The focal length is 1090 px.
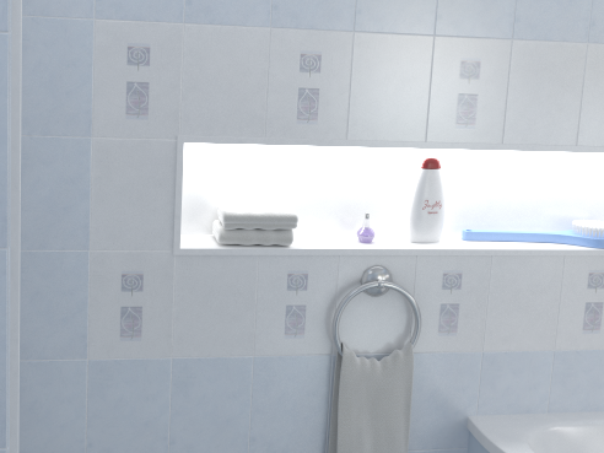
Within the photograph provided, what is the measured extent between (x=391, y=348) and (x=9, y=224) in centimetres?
197

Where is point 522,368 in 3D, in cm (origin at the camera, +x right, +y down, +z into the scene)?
(72, 47, 360)

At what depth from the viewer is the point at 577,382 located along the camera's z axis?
3.66 meters

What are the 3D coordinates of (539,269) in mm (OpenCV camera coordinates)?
(765, 138, 3539)

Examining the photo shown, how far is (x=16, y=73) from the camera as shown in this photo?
1.83m

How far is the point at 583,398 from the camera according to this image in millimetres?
3678

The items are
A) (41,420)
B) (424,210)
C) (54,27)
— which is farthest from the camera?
(424,210)

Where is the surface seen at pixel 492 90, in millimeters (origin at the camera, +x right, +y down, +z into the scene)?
(586, -419, 3373)

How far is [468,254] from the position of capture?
3.46m

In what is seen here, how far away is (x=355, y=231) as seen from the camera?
11.7 feet

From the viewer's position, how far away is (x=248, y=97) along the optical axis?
126 inches

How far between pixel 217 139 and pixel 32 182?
1.80 feet

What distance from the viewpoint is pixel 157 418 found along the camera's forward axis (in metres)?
3.32

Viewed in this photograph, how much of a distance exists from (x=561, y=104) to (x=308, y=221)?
0.87m

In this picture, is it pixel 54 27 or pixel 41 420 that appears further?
pixel 41 420

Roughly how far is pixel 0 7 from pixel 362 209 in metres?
2.07

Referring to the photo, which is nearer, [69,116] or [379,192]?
[69,116]

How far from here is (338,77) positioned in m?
3.24

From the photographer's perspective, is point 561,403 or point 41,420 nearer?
point 41,420

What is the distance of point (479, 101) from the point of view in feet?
11.1

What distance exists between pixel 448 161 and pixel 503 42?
45 centimetres

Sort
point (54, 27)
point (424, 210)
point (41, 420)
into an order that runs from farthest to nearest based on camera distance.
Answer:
1. point (424, 210)
2. point (41, 420)
3. point (54, 27)

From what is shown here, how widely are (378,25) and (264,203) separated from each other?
0.67 metres
